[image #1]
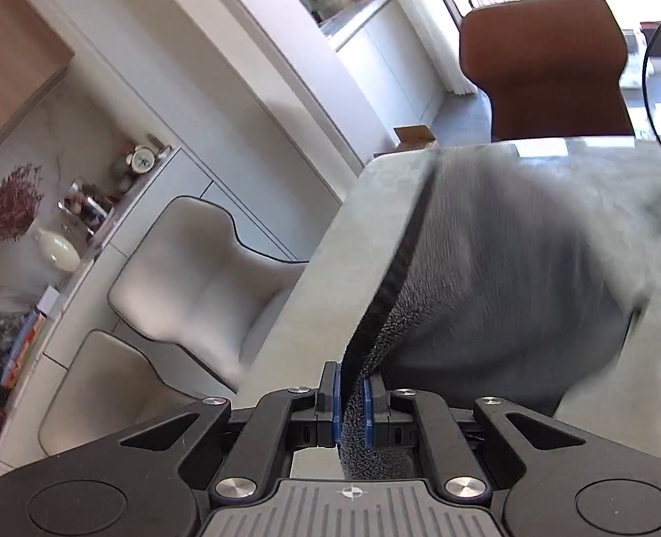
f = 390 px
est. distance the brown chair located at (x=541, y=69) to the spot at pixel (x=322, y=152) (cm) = 97
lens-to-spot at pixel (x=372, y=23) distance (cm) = 178
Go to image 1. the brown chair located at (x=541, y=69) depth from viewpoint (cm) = 80
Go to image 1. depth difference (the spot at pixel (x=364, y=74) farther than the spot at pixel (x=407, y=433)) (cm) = 166
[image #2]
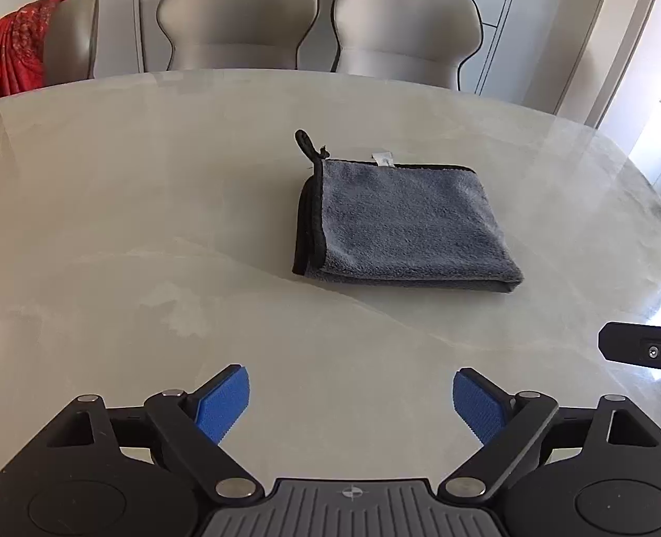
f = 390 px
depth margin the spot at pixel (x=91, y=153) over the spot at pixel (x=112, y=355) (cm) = 16
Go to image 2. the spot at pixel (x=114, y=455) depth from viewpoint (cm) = 6
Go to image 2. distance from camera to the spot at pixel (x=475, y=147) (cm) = 52
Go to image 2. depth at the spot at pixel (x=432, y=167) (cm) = 39
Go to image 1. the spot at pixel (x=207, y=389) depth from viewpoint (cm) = 128
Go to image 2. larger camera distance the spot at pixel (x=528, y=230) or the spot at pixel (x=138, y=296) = spot at pixel (x=528, y=230)
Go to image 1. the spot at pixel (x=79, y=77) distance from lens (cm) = 110
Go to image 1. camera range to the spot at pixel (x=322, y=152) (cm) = 159
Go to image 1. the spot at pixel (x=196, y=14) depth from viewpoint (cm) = 113
